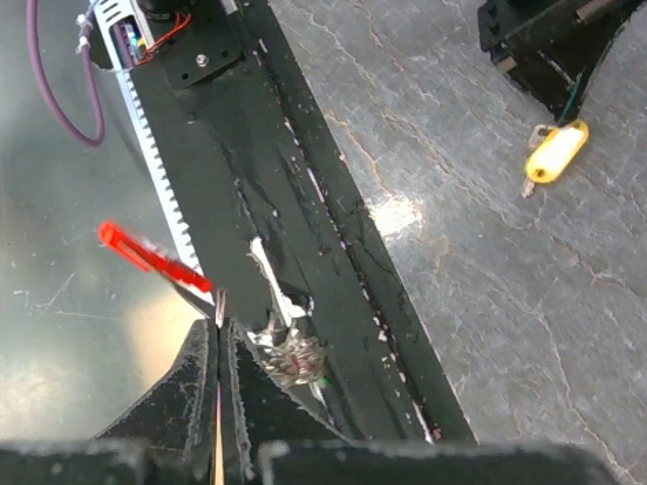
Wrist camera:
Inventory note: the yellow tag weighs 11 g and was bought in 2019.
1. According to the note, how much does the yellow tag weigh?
11 g
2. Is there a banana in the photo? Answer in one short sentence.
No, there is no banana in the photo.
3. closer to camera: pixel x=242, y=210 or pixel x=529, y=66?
pixel x=529, y=66
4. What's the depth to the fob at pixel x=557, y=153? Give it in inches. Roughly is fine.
17 inches
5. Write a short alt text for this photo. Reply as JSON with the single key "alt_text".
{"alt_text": "Dark gripper fingers pointing at a red pen-like object, with a yellow key tag lying on a grey marbled surface"}
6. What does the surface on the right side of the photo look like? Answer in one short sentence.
It is a grey, marbled surface with lighter veins running through it.
